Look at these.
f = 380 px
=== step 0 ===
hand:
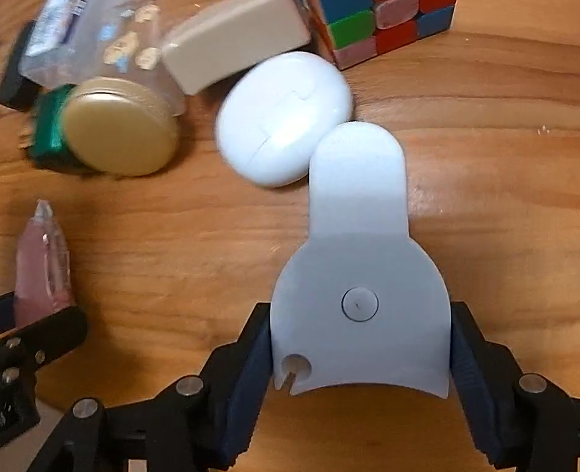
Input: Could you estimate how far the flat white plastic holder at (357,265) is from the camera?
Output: Approximately 10.6 centimeters.
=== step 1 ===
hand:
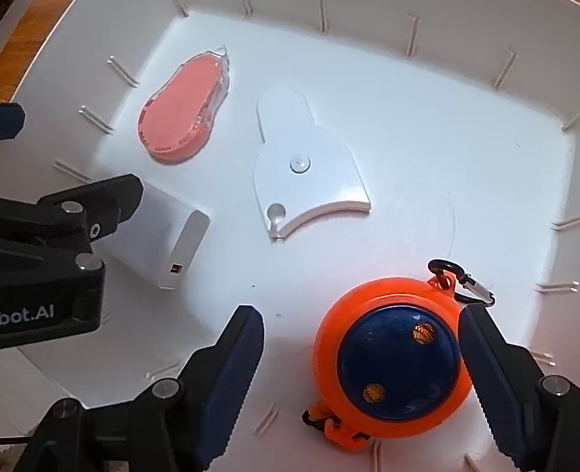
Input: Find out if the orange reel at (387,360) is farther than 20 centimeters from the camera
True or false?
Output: false
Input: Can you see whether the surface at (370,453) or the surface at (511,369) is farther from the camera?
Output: I think the surface at (370,453).
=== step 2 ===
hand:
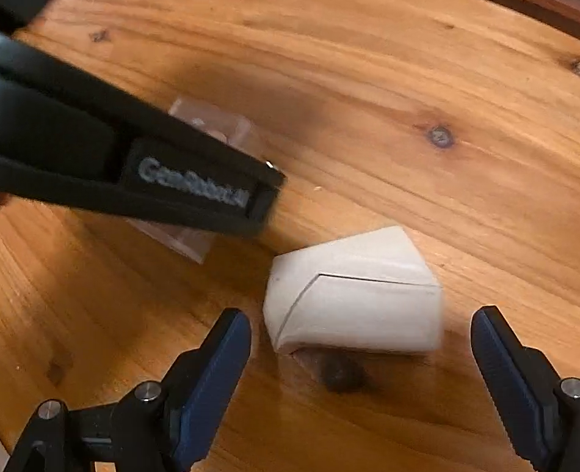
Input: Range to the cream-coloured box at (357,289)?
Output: Somewhere near 11.8 centimeters.
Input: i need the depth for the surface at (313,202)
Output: 15.8 centimeters, roughly.
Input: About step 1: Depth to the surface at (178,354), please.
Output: It's roughly 20.1 centimeters from the lens.
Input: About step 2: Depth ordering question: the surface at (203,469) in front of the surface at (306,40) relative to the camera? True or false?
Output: true
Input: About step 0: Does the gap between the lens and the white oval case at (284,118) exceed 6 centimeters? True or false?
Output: true
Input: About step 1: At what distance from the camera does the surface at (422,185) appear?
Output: That's 19.2 centimeters.
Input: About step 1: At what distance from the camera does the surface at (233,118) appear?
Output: 21.8 centimeters or so.
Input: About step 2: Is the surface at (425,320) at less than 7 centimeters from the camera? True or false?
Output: false
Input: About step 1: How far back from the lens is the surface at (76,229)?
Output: Looks like 9.3 centimeters.
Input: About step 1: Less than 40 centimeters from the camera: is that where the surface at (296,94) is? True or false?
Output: true
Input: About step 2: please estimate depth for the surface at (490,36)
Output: I'd say 17.2 centimeters.
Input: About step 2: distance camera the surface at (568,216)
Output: Roughly 13.2 centimeters.
